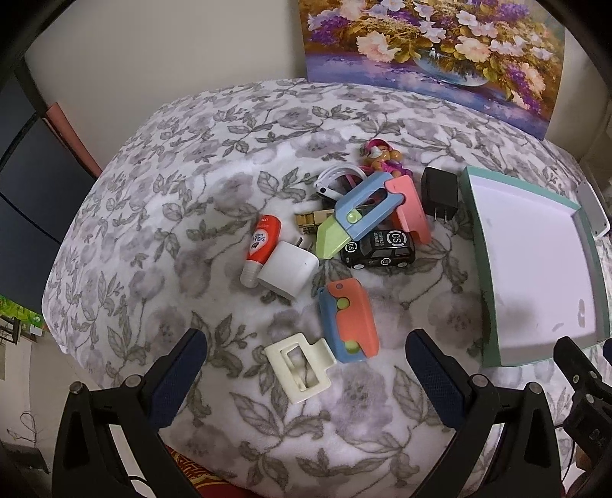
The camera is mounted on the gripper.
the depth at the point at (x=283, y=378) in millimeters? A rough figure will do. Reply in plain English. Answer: Roughly 162 millimeters from the viewpoint.
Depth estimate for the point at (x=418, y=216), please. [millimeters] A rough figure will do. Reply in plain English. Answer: The depth is 201 millimeters.
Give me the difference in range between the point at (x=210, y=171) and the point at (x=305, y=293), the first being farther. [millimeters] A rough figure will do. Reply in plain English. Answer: That's about 84 millimeters.
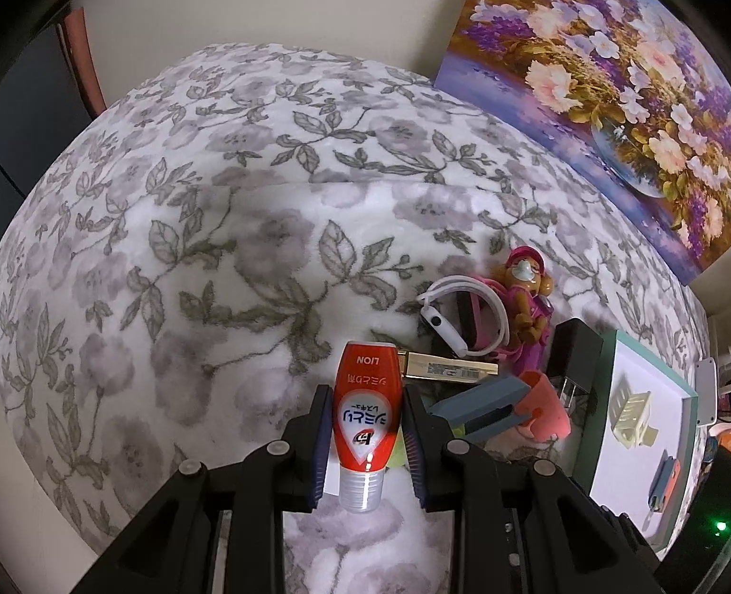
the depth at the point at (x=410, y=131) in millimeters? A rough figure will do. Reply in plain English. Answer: Roughly 283 millimeters from the viewpoint.
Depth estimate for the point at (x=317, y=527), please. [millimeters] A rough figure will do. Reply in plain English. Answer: The depth is 137 millimeters.
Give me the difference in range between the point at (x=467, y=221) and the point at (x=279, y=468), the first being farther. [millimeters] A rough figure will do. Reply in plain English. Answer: That's about 176 millimeters.
